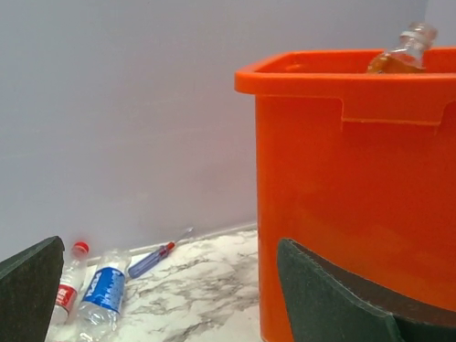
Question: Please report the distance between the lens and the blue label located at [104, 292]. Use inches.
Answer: 23.0 in

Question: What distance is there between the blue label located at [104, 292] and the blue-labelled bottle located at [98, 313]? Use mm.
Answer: 36 mm

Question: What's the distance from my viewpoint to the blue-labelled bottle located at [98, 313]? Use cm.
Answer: 56.4 cm

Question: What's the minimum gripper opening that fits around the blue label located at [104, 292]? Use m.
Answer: 0.057 m

